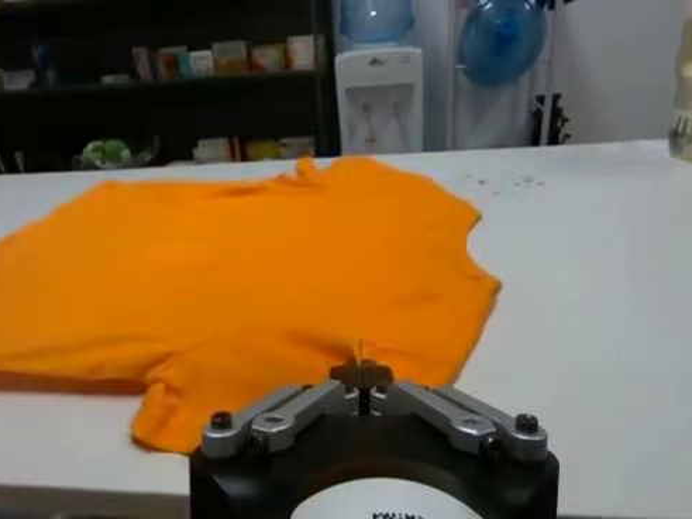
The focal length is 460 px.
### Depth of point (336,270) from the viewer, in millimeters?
403 mm

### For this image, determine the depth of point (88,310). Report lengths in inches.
14.6 in

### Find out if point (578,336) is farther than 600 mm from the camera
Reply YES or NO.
NO

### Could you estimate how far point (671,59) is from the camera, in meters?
1.775 m

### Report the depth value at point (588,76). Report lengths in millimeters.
1836 mm

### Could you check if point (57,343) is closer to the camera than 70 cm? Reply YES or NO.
YES

